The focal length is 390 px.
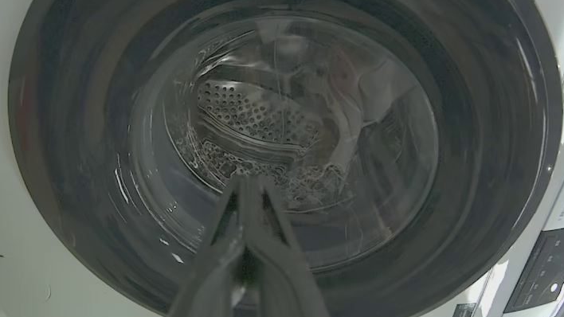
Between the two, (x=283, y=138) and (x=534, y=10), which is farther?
(x=283, y=138)

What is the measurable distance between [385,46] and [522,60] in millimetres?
100

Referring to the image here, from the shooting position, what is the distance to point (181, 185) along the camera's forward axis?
0.42m

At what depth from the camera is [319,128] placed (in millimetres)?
411

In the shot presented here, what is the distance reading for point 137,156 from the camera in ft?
1.28

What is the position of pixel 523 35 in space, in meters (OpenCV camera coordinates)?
(0.173, -0.088, 0.296)

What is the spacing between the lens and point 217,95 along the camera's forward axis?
38.9 cm

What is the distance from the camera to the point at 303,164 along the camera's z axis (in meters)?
0.44

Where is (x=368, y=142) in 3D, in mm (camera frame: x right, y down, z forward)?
(88, -15, 412)

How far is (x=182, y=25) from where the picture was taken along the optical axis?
32.2 cm

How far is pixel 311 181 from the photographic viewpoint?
1.466ft

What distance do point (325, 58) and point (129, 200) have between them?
251 mm

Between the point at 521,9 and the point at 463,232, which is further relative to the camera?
the point at 463,232

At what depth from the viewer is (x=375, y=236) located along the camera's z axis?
452 millimetres

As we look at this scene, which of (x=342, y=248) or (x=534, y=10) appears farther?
(x=342, y=248)

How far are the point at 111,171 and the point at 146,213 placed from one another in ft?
0.21

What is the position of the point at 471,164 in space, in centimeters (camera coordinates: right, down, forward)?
(17.3, 0.6, 37.3)

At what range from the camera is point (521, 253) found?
397mm

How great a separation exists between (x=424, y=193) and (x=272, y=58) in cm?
20.6

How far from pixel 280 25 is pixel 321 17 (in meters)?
0.04

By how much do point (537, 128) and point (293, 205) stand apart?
0.25 m
